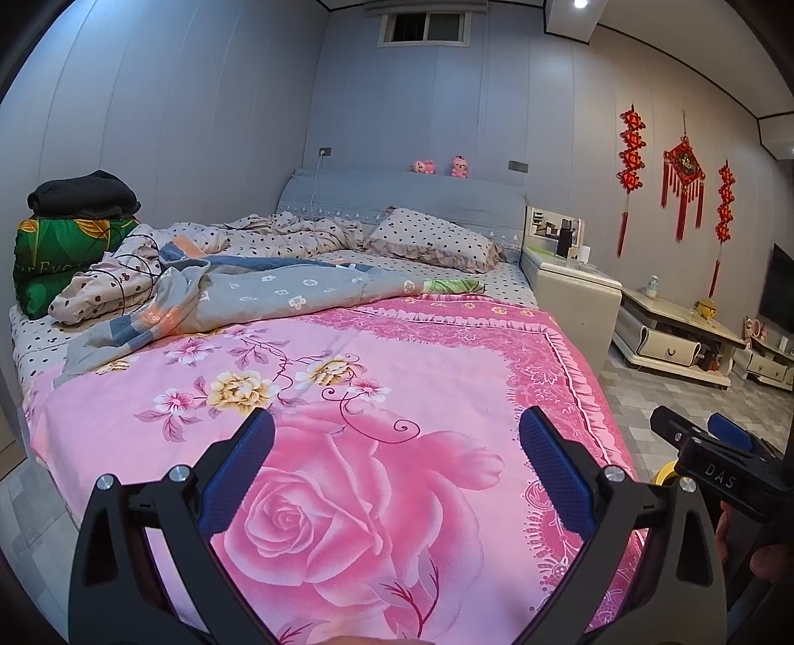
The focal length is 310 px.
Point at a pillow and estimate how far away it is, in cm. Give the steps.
Position in the image: (409, 233)
Endpoints: (376, 228), (500, 253)
Apparent size = sqrt((500 - 376)**2 + (253 - 228)**2) = 126 px
Actual size ~ 81.5 cm
Depth = focal length * actual size / apparent size = 310 * 81.5 / 126 = 200.5 cm
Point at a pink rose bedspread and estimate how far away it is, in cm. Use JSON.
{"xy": [398, 511], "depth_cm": 24.0}
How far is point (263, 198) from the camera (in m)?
2.228
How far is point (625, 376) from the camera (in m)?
1.584
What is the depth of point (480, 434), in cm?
36.4
